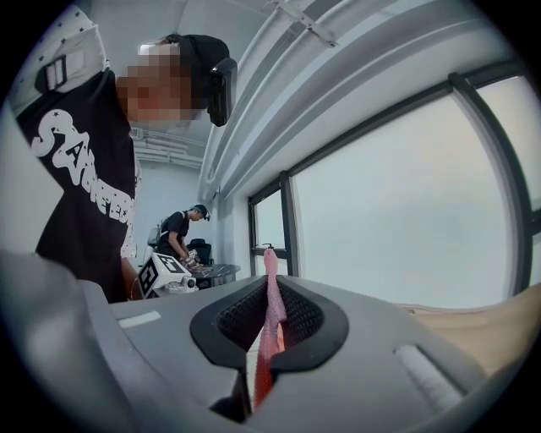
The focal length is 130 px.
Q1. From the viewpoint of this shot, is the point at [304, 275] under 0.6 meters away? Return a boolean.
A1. false

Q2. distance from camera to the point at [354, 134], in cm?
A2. 71.4 centimeters or so.

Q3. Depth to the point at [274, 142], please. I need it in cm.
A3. 104.8 centimeters, roughly.

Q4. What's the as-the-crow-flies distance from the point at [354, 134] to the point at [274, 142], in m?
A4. It comes to 0.653 meters.

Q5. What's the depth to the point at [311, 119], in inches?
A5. It's roughly 27.2 inches from the lens.

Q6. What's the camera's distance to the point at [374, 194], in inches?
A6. About 26.9 inches from the camera.

